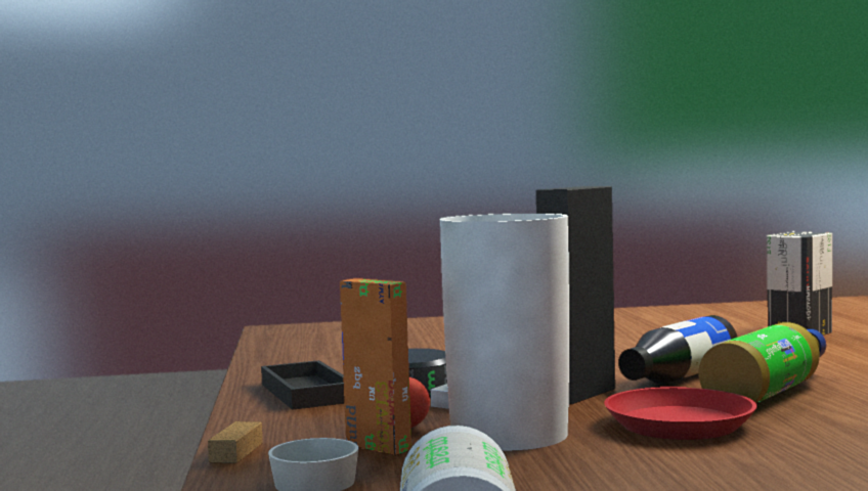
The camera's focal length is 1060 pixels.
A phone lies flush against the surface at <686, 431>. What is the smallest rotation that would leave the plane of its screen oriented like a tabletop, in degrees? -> 48°.
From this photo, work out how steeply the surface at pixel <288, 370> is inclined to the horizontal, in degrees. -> 90°.
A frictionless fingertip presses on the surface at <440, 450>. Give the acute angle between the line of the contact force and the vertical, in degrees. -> 16°.
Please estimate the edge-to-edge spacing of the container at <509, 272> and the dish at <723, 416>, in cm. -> 3 centimetres.
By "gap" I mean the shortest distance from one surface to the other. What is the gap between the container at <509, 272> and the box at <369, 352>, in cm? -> 4 centimetres.
